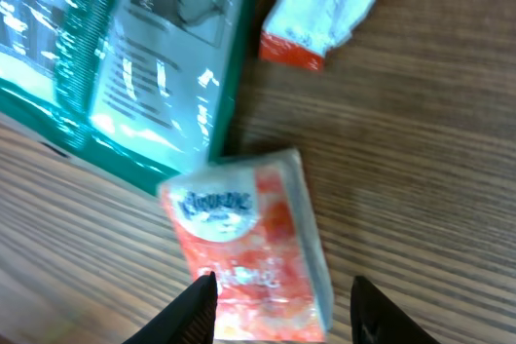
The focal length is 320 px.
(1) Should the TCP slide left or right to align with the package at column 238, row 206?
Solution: Left
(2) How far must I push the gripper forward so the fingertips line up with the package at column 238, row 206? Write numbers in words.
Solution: Two centimetres
